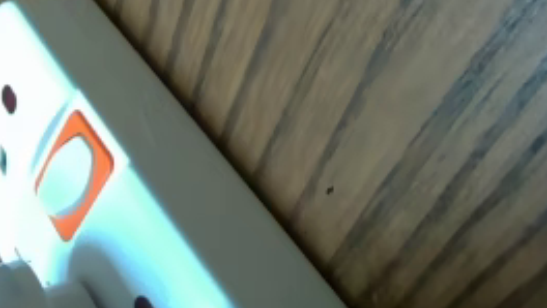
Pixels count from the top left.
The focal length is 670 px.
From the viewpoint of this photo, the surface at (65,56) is 0.13 m away.
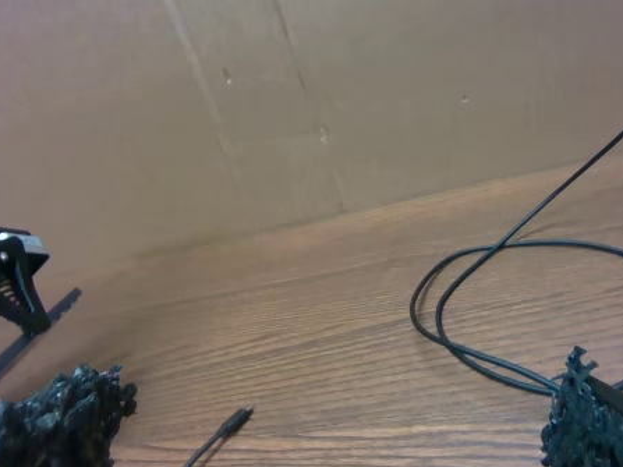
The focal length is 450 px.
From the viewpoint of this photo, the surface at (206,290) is 0.59 m away.
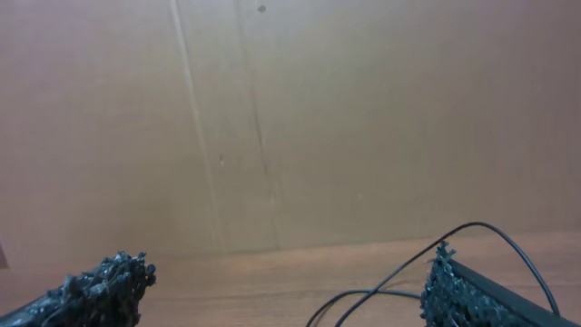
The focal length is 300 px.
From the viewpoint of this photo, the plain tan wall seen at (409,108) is 0.57 m away.
